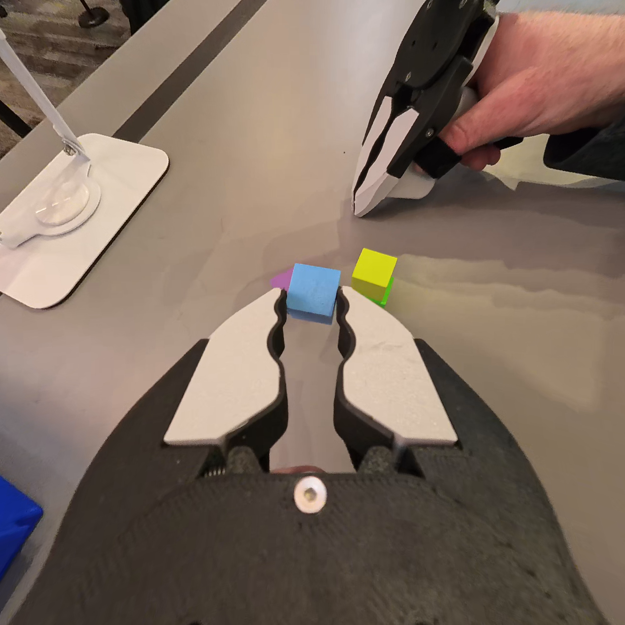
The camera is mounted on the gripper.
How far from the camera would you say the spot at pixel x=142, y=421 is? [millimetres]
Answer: approximately 66 mm
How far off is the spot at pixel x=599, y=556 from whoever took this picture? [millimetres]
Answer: approximately 156 mm
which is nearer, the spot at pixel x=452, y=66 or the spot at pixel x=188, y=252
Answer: the spot at pixel x=452, y=66
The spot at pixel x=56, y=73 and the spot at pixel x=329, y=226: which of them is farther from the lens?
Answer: the spot at pixel x=56, y=73
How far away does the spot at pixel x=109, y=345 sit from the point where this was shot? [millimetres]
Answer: approximately 243 mm
